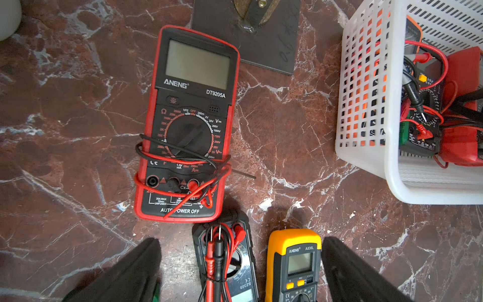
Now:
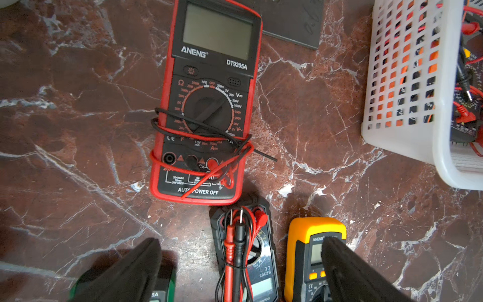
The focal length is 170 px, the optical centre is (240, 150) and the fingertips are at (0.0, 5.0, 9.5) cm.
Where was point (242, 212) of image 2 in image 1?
[220, 229]
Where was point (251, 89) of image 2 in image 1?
[230, 115]
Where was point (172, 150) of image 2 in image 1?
[156, 174]
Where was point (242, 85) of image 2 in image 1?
[221, 112]
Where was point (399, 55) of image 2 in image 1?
[361, 83]
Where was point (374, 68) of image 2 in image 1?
[344, 91]
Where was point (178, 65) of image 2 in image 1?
[161, 95]
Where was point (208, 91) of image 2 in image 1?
[189, 118]
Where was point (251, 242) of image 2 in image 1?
[230, 257]
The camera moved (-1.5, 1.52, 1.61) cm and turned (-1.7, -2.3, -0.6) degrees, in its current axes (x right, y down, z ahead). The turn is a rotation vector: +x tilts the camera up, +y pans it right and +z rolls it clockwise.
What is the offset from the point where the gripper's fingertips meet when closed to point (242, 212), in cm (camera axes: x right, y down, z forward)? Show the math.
In image 1: (220, 229)
Lens distortion: small
Without the rotation = (220, 229) rotated by (1.7, 2.3, 0.6) degrees = (226, 222)
Parallax in x = 226 - 242 = -16 px
Pixels from centre = 226 - 240 = -14 px
Depth = (focal length * move right - pixels from centre * move ahead) / parallax = (170 * (-1.5) - (-14) * 1.61) / (-16) = (-255 - (-22.54)) / (-16) = -232.46 / (-16) = 14.5 cm
Right of the camera ≈ 0.2 cm
Down from the camera ≈ 5.0 cm
Offset = (right, down, depth) - fingertips = (0.2, 5.0, 14.5) - (0.0, 5.0, 9.5) = (0.2, 0.0, 5.0) cm
Between the fingers? no
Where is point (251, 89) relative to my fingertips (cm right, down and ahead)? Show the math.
In image 1: (230, 115)
Lens distortion: small, but non-square pixels can throw off triangulation
Depth ≈ 16.9 cm
Right of the camera ≈ 1.2 cm
Down from the camera ≈ -5.6 cm
Offset = (right, down, depth) - fingertips = (1.2, -5.6, 16.9) - (0.0, 5.0, 9.5) = (1.2, -10.6, 7.4) cm
Between the fingers? no
